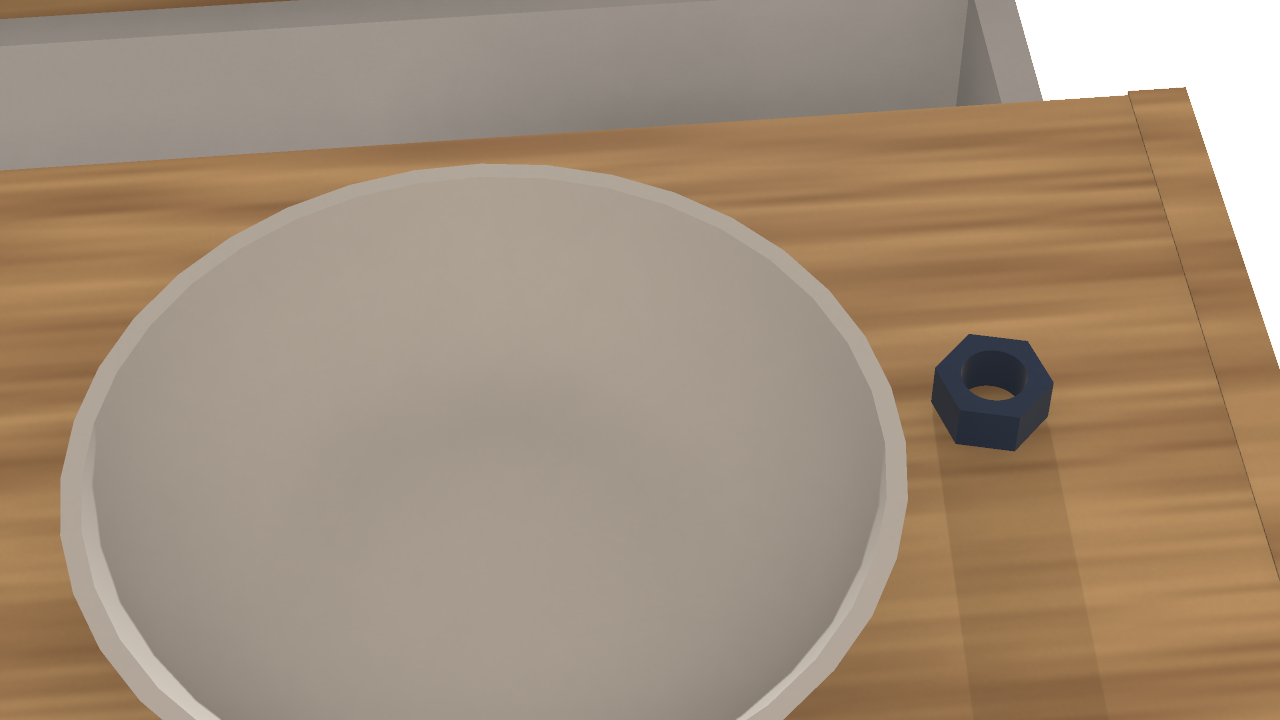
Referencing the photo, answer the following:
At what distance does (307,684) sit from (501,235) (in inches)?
3.25

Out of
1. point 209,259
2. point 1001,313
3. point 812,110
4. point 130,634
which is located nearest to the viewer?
point 130,634

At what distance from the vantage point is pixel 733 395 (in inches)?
16.10

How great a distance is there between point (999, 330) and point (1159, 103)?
0.062 metres

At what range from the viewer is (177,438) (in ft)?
1.307

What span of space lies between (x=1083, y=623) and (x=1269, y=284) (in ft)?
2.212

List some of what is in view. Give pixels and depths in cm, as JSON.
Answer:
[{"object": "bowl", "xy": [485, 463], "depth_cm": 40.8}]

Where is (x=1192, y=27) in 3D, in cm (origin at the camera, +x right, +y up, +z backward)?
(23.7, 14.3, -113.8)

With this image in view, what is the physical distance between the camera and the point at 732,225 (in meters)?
0.411

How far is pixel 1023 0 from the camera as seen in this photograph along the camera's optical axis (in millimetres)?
1150

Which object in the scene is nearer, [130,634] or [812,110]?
[130,634]

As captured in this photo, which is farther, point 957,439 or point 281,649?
point 957,439

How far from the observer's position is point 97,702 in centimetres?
38.4

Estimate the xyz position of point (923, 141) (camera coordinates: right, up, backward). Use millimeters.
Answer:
(49, 38, -460)

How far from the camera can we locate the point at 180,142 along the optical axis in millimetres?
539

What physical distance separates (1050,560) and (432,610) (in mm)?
93

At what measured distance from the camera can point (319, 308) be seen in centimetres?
41.6

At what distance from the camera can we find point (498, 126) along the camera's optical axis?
543mm
